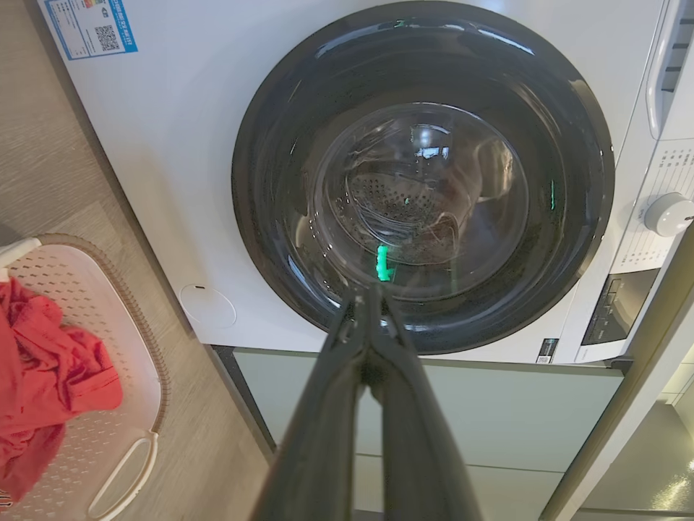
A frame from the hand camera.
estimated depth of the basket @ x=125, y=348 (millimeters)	463
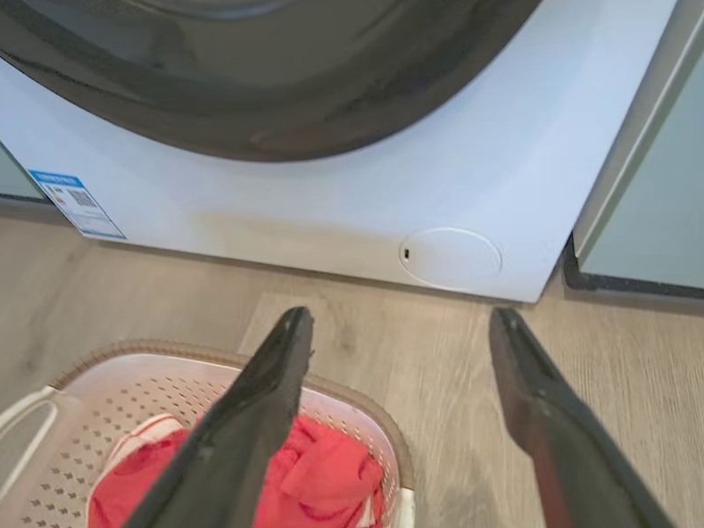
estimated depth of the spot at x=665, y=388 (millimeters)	465
